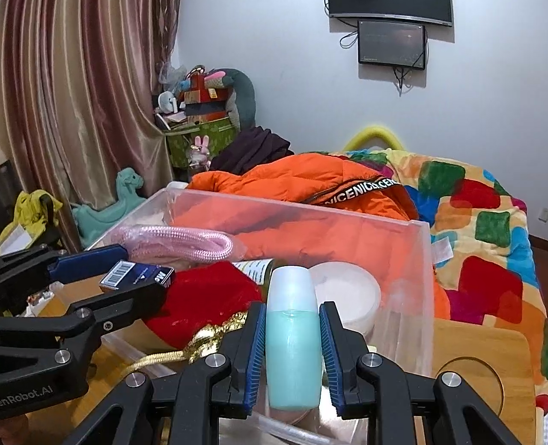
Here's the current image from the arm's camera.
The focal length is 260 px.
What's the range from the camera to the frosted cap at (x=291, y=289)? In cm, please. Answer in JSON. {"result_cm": 12.0}
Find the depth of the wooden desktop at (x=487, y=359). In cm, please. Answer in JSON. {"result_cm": 14.1}
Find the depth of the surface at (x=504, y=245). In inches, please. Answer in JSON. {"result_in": 16.9}
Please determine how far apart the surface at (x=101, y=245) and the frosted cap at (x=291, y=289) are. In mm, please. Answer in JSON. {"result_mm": 180}
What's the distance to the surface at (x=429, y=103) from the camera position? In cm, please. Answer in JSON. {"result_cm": 126.6}
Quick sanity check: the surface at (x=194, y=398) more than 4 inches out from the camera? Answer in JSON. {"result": false}
